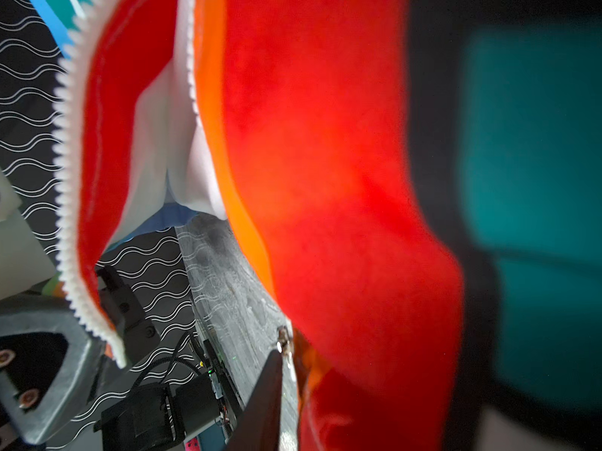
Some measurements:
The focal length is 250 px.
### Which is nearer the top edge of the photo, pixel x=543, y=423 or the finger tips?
the finger tips

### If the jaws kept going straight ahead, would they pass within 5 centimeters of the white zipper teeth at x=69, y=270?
no

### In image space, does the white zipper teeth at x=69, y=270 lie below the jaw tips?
no

